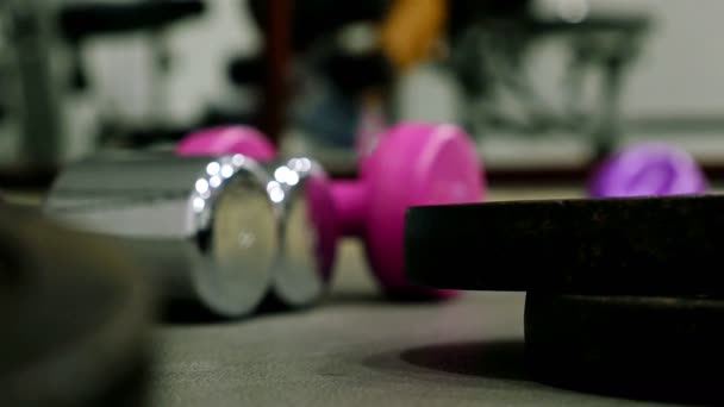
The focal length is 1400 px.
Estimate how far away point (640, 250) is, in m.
0.500
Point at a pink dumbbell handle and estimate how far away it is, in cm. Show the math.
Location: (350, 206)
Opposite edges: (347, 180), (353, 235)
Size in pixels = sqrt((353 - 347)**2 + (235 - 180)**2) = 55 px
Real size ~ 3.0 cm
Distance = focal length * real size / size in pixels = 1400 * 3.0 / 55 = 76.4 cm
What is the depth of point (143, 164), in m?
0.689
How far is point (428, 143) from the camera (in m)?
0.752
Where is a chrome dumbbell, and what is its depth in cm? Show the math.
Location: (182, 221)
Opposite edges: (61, 174), (275, 257)
Size in pixels = sqrt((275 - 61)**2 + (257 - 174)**2) = 230 px
Real size ~ 10.9 cm
Distance = focal length * real size / size in pixels = 1400 * 10.9 / 230 = 66.3 cm
